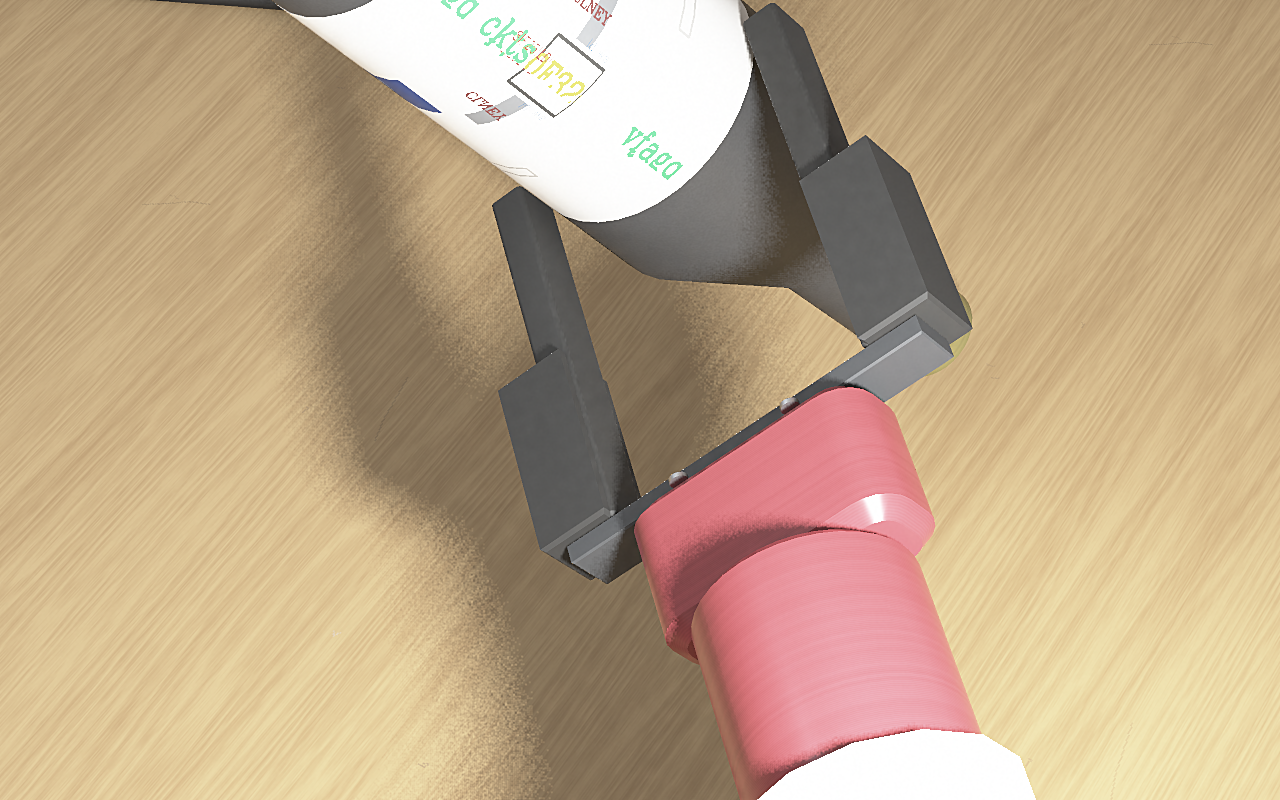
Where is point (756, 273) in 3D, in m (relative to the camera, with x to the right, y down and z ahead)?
(0.032, -0.035, 0.835)

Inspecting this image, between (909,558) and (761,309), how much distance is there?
0.263m

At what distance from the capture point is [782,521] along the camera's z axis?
2.304ft

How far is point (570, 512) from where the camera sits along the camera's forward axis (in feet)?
2.463

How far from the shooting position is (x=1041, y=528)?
2.931 ft

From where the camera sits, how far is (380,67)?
0.747m

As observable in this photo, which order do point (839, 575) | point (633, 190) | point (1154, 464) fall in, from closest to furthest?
point (839, 575)
point (633, 190)
point (1154, 464)

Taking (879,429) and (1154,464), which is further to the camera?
(1154,464)

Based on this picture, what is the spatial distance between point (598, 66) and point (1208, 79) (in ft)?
1.108

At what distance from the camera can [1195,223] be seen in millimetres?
978

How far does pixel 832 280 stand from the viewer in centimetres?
86.7

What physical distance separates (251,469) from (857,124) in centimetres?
24.2

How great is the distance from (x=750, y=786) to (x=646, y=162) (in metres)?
0.187

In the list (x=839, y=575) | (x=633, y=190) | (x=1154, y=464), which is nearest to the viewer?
(x=839, y=575)

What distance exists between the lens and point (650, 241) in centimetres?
80.8

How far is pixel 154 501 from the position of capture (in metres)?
0.892

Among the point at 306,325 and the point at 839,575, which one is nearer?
the point at 839,575

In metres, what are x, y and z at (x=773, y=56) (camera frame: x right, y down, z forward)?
(0.034, -0.088, 0.778)

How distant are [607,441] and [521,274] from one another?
6.0 cm

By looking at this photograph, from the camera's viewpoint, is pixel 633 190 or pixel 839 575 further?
pixel 633 190

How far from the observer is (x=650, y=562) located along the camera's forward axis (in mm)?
724

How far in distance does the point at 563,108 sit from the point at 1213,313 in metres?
0.282

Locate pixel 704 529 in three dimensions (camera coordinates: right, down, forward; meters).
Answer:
(0.015, 0.031, 0.716)
